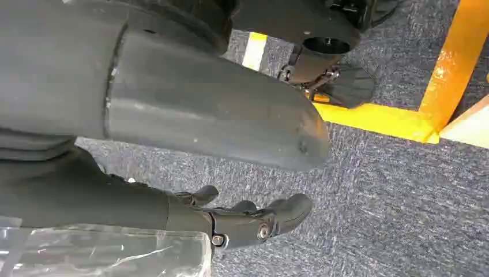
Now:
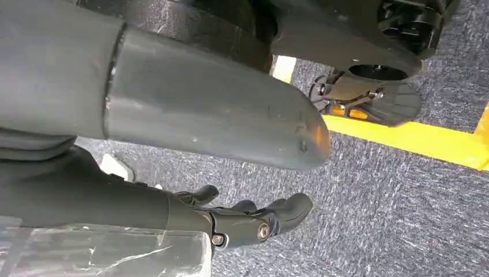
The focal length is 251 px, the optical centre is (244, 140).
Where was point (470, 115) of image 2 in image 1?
[415, 95]
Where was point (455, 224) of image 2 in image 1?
[405, 191]
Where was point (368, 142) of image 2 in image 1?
[331, 124]
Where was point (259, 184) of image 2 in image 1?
[232, 170]
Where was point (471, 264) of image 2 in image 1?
[418, 225]
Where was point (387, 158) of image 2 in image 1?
[348, 137]
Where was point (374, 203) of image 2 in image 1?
[338, 180]
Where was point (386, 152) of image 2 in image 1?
[347, 132]
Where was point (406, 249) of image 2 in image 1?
[366, 218]
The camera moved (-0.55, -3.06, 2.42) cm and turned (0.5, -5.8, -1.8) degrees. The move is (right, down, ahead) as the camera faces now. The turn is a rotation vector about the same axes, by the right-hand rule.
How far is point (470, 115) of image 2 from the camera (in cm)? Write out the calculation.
Same point in image 1: (415, 95)
Lens distortion: small
Corrected for the turn = (415, 95) rotated by (-0.5, 5.8, 1.8) degrees = (456, 100)
Parallax in y = 100 - 115 = -15 px
Pixels from centre = 100 - 140 = -40 px
Depth = (focal length · move down - pixels from centre · move ahead) / parallax = (251 · (-3.06) - (-40) · 2.42) / (-15) = (-768.06 - (-96.8)) / (-15) = -671.26 / (-15) = 44.8 cm
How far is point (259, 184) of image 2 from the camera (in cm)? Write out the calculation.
Same point in image 1: (232, 170)
Lens distortion: small
Corrected for the turn = (232, 170) rotated by (-0.5, 5.8, 1.8) degrees = (256, 172)
Parallax in y = 172 - 184 = -12 px
Pixels from centre = 172 - 140 = 32 px
Depth = (focal length · move down - pixels from centre · move ahead) / parallax = (251 · (-3.06) - 32 · 2.42) / (-12) = (-768.06 - 77.44) / (-12) = -845.5 / (-12) = 70.5 cm
